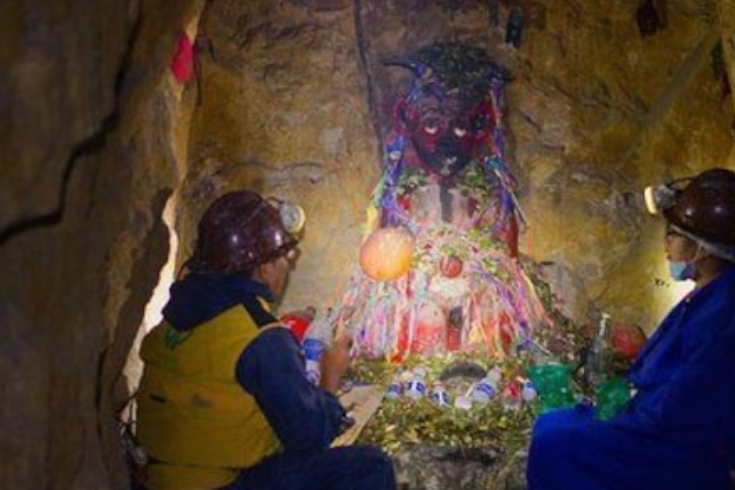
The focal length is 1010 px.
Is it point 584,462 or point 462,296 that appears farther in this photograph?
point 462,296

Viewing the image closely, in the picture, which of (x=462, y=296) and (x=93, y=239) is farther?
(x=462, y=296)

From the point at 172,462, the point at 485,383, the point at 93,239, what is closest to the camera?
the point at 93,239

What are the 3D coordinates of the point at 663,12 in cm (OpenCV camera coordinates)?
(217, -171, 728)

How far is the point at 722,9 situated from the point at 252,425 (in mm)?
3269

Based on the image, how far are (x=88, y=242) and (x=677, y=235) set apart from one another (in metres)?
2.73

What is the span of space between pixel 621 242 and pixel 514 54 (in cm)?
171

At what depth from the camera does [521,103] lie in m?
7.95

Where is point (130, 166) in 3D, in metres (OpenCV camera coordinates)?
(-0.88, -0.29, 3.77)

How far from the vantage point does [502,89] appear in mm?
7808

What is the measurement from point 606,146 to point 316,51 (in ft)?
7.89

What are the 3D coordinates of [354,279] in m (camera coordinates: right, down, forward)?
(-0.09, 0.26, 7.76)

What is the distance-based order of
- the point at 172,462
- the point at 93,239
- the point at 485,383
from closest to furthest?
the point at 93,239, the point at 172,462, the point at 485,383

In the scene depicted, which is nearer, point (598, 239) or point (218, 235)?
point (218, 235)

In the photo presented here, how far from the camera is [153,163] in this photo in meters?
4.28

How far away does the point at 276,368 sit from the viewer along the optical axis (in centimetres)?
409

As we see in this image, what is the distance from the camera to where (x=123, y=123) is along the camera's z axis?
12.0ft

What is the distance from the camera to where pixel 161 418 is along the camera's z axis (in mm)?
4232

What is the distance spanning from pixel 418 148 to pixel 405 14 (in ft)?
3.60

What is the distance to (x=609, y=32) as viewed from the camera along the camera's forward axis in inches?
300

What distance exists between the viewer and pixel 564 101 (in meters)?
7.89

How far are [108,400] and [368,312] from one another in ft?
11.9

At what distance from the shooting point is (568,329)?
302 inches
